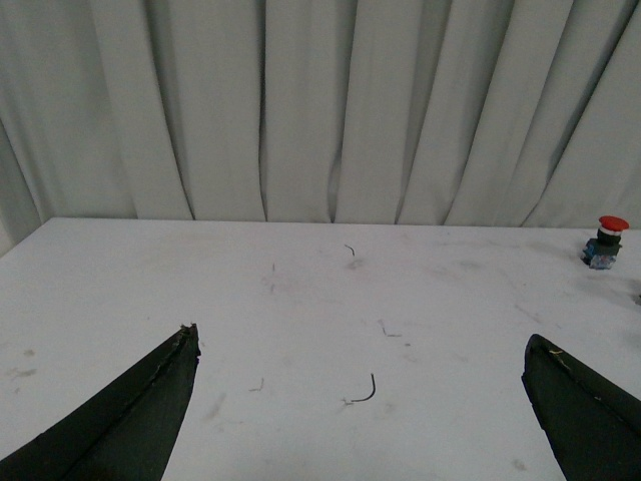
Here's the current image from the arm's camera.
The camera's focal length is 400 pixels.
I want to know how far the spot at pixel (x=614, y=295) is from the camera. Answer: 55.3 cm.
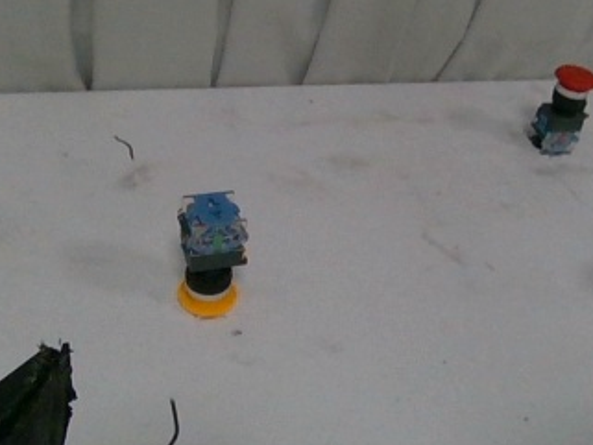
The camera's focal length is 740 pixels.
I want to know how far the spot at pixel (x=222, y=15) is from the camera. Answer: 62.1 cm.
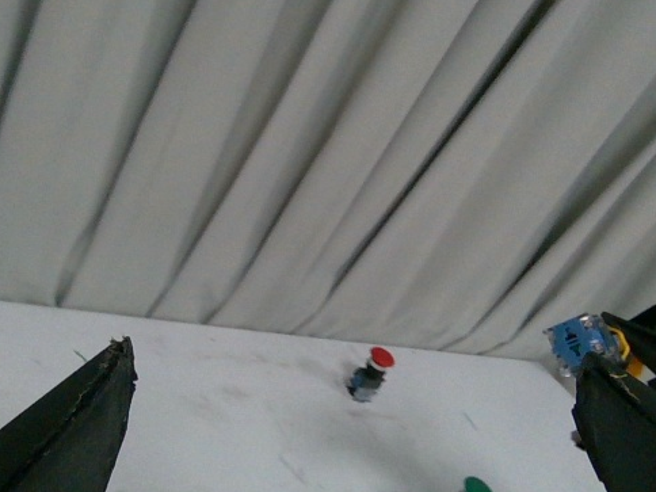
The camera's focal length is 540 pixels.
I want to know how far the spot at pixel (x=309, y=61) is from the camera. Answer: 53.4 cm.
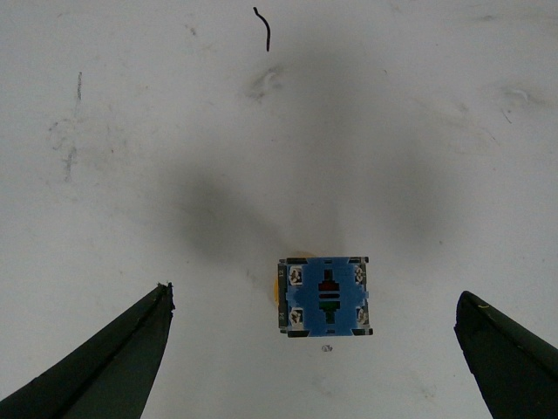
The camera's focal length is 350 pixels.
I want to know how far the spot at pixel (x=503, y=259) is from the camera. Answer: 21.1 cm.
